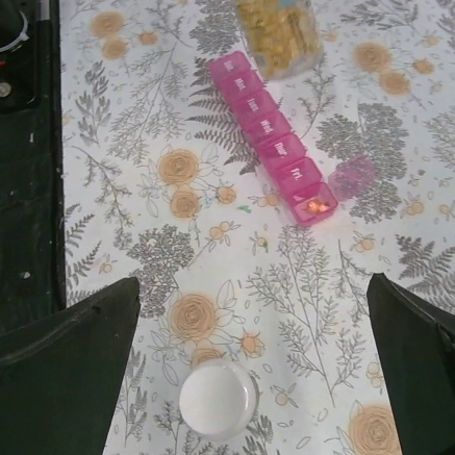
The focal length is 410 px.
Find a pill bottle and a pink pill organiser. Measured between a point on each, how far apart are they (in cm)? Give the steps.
Pill bottle: at (274, 10), depth: about 25.8 cm
Pink pill organiser: at (295, 173), depth: about 36.3 cm
Difference across the image: about 9.1 cm
Depth difference = 36.3 - 25.8 = 10.5 cm
Distance = sqrt(difference across the image^2 + depth difference^2) = sqrt(9.1^2 + 10.5^2) = 13.9 cm
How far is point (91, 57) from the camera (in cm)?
45.3
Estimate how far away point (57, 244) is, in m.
0.38
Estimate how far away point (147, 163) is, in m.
0.40
